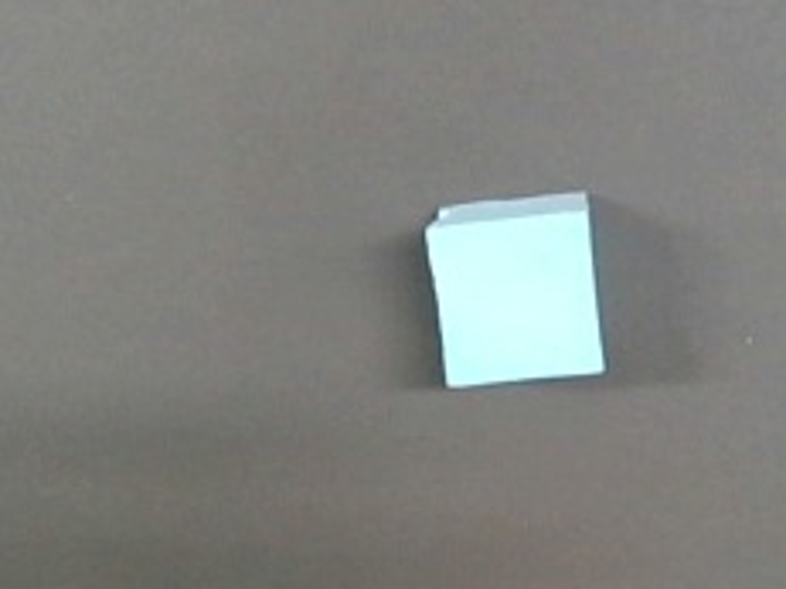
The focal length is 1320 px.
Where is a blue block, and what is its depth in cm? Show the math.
Position in the image: (515, 260)
Endpoints: (435, 298), (595, 282)
Size in the image = √((595 − 435)² + (298 − 282)²) = 161 px
Actual size ≈ 5.9 cm
Distance = focal length × actual size ÷ size in the image = 1320 × 5.9 ÷ 161 = 48.4 cm
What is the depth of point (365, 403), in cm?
55.3
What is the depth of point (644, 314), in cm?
53.8
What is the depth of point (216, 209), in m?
0.542
